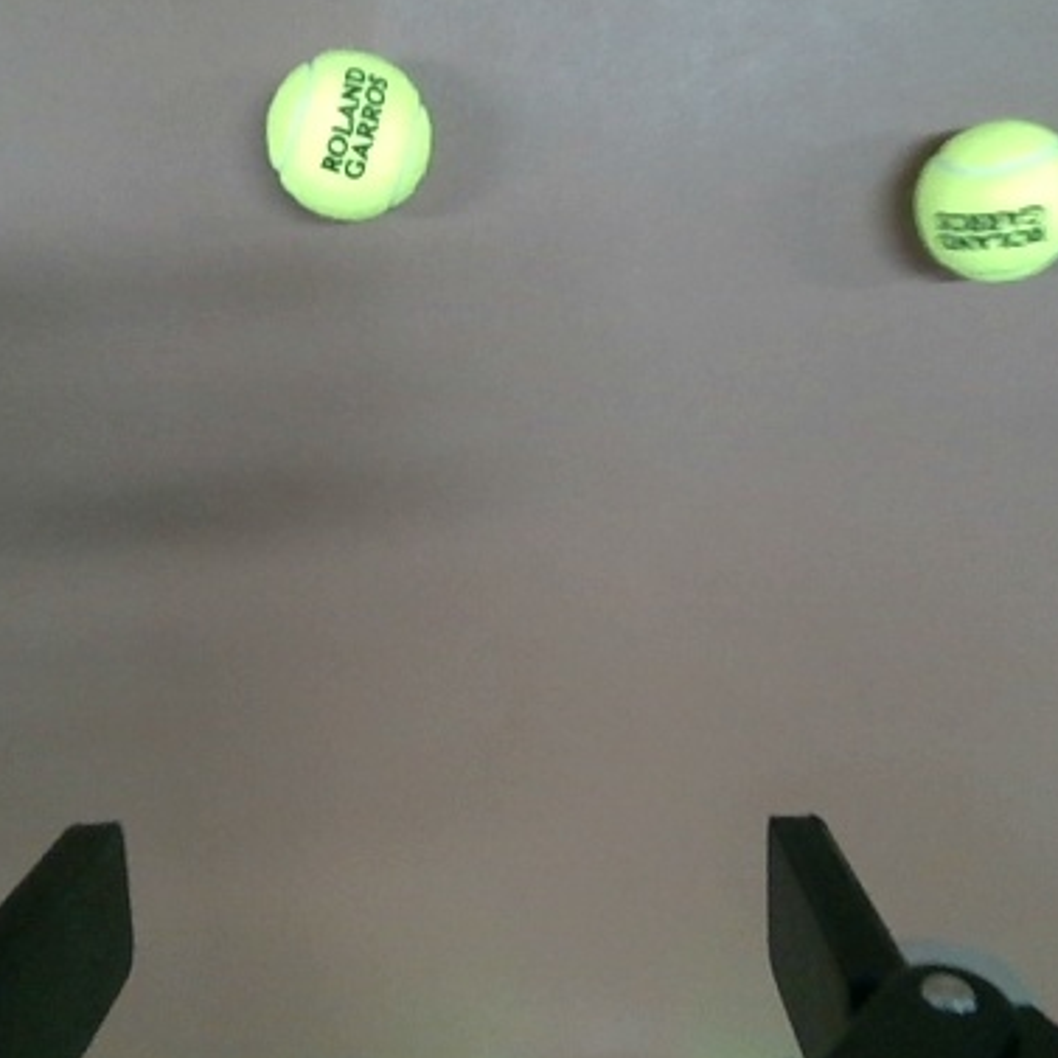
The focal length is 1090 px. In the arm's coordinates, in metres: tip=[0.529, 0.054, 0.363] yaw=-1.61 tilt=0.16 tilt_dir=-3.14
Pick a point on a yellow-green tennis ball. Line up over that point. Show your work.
Yellow-green tennis ball: pixel (1003, 192)
Going straight down, the gripper lands at: (483, 355)
Offset right in the picture ~ 0.217 m
Offset up in the picture ~ 0.078 m
Picture right, in the arm's axes = (cos(yaw), sin(yaw)) = (cos(-1.61), sin(-1.61)) = (-0.039, -0.999)
Picture up, in the arm's axes = (-sin(yaw), cos(yaw)) = (0.999, -0.039)
Move = offset right * picture right + offset up * picture up = 0.217 * (-0.039, -0.999) + 0.078 * (0.999, -0.039) = (0.069, -0.220) m
Target = tip + move = (0.529, 0.054) + (0.069, -0.220) = (0.598, -0.166) m
Length of the move = sqrt(0.069**2 + (-0.220)**2) = 0.231 m
Lined up before moving (within 0.02 m)? 0.231 >= 0.02, so no
